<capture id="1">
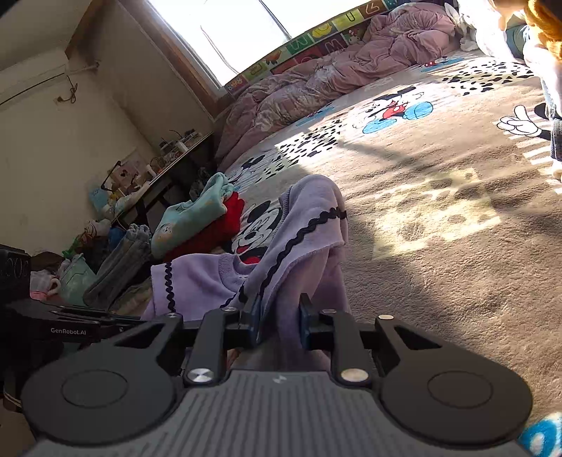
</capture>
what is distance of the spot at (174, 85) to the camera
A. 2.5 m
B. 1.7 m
B
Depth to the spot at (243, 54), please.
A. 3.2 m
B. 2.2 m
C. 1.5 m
C
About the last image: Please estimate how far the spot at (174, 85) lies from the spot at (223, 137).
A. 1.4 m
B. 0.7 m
B
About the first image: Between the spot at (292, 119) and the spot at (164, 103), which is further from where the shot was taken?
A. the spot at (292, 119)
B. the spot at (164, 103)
B
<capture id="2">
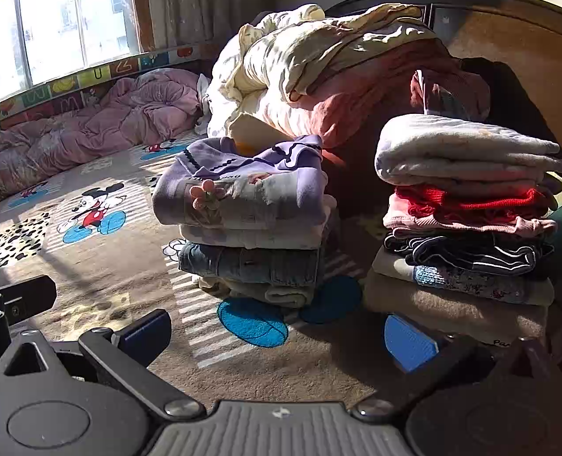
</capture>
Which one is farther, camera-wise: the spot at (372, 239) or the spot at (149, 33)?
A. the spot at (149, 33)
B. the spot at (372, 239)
A
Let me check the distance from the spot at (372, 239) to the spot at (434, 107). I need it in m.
0.3 m
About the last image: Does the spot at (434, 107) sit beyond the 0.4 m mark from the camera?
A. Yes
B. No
A
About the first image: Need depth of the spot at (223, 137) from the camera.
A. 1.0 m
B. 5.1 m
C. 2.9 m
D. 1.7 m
D
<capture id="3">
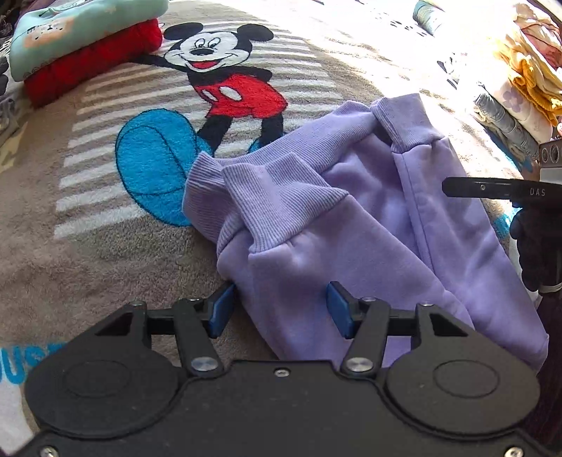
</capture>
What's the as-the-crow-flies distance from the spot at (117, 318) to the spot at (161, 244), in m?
0.1 m
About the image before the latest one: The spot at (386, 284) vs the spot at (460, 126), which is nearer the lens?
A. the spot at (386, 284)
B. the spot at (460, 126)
B
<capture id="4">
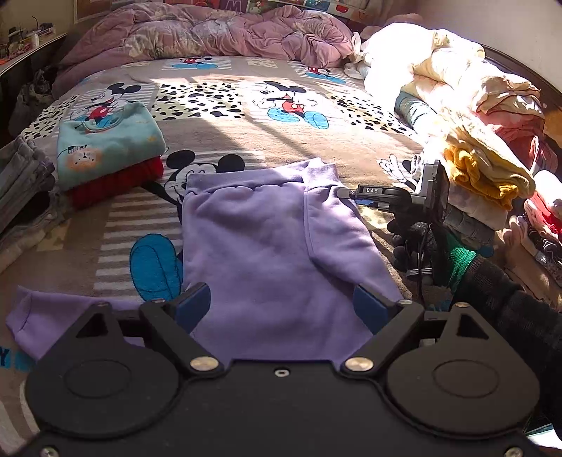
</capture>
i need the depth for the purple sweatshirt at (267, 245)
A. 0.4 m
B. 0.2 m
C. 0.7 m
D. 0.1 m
A
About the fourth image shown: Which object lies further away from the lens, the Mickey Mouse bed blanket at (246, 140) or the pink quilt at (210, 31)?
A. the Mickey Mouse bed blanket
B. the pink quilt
B
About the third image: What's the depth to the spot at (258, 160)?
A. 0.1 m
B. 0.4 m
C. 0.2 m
C
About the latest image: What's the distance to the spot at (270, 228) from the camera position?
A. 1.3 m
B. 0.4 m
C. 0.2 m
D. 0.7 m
B
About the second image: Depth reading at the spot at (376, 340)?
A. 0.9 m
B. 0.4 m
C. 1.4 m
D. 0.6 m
B
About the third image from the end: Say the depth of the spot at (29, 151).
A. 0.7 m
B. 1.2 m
B
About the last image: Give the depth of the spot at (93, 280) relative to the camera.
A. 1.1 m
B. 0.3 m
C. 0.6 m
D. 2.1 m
B
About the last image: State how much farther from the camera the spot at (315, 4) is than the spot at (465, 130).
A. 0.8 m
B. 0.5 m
A
